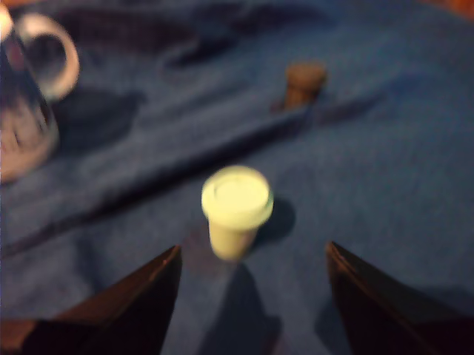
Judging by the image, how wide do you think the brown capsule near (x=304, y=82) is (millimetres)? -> 28 mm
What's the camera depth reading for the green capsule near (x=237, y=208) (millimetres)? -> 161 mm
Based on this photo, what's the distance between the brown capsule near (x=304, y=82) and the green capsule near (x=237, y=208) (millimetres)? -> 150 mm
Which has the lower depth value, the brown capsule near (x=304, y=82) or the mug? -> the mug
